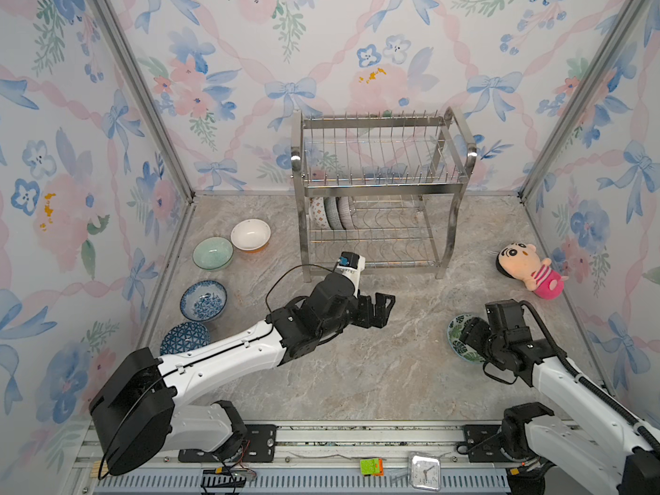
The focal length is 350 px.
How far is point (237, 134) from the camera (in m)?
1.090
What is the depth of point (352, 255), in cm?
69.8
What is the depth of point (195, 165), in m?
1.182
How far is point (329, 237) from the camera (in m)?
1.087
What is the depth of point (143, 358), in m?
0.446
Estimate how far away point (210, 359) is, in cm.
48.1
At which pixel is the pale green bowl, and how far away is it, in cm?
(211, 253), 103.9 cm
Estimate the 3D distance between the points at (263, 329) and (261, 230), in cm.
55.6
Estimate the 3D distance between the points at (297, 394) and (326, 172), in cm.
69.5
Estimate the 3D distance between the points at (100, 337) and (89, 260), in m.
0.186
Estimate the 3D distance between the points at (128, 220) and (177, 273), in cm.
21.0
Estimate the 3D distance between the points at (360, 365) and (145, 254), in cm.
66.7
